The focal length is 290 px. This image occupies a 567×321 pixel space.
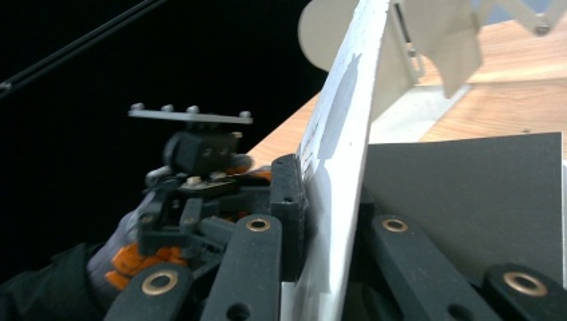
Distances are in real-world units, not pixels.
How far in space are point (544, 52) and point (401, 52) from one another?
5.79 inches

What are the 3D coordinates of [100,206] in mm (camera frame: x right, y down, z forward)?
(-585, 150, 929)

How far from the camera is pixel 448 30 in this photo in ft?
0.923

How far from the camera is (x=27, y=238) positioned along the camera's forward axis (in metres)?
0.876

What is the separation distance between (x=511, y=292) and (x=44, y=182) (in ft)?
3.614

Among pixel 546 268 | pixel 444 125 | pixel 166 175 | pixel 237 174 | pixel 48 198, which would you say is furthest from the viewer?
pixel 48 198

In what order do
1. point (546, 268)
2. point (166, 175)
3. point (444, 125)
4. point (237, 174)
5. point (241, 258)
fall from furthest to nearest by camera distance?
1. point (444, 125)
2. point (237, 174)
3. point (166, 175)
4. point (546, 268)
5. point (241, 258)

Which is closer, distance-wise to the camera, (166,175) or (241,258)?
(241,258)

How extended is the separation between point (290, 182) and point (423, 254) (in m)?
0.042

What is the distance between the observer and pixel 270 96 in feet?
3.396

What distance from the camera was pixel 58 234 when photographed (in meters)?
0.905

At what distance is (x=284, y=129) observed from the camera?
551 millimetres

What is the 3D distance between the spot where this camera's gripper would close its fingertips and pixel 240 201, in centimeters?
11.3

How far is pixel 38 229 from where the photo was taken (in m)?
0.881

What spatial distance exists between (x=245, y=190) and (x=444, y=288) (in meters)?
0.179

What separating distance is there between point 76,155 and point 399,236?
1.032 meters

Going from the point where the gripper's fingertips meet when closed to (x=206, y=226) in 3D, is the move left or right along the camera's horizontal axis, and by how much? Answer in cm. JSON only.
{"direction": "left", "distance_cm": 4.7}

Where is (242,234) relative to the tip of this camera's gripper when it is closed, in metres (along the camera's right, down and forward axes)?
(-0.018, 0.011, -0.043)

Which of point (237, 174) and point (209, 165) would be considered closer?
point (209, 165)

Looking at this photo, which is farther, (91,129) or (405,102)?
(91,129)

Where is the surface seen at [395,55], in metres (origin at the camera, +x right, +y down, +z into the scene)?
(0.149, -0.139, 0.383)

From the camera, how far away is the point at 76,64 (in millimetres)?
819

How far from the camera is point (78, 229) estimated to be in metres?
0.922

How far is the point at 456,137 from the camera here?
0.284m

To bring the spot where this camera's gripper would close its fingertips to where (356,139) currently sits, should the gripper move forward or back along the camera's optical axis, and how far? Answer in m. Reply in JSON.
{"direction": "back", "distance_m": 0.033}

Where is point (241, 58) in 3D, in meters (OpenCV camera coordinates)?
(-0.140, -0.342, 0.975)

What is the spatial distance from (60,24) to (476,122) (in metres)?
1.006
